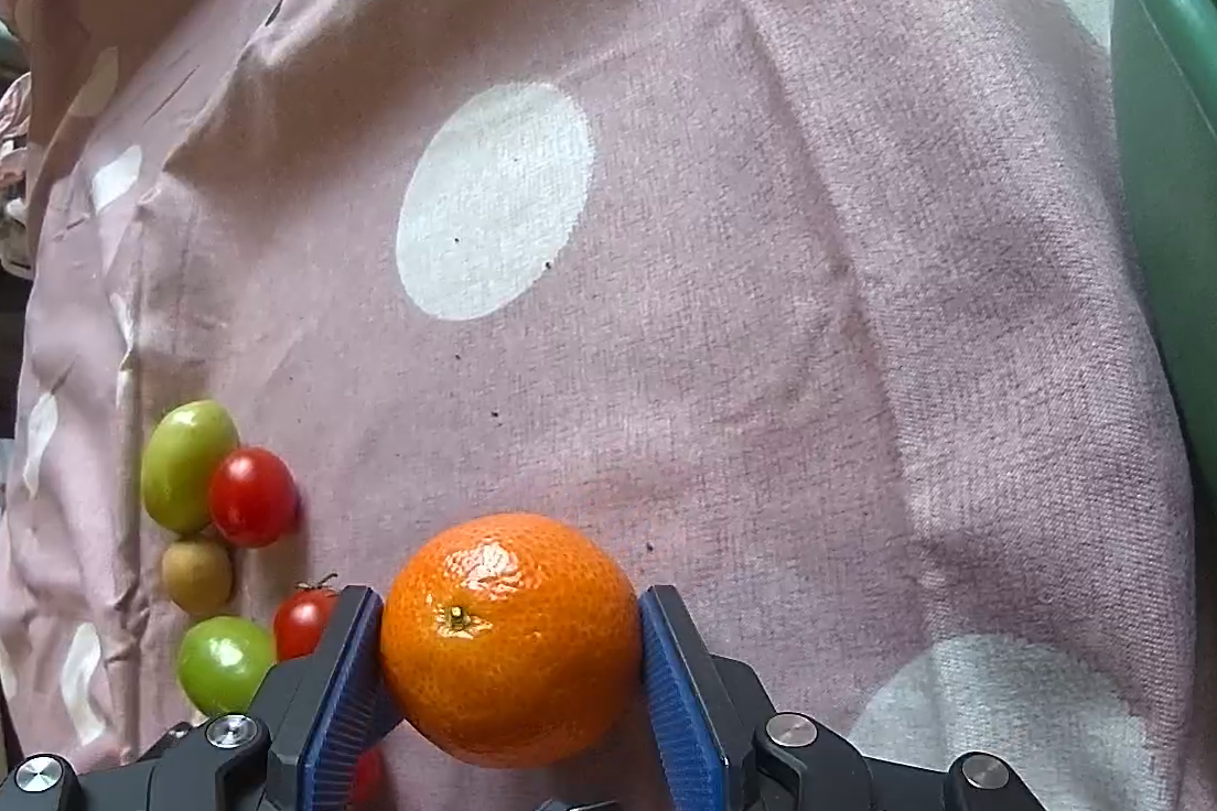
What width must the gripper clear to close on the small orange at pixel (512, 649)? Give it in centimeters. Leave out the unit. 4.2
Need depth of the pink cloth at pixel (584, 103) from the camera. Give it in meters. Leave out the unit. 0.162
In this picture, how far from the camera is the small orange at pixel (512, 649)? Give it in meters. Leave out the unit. 0.097
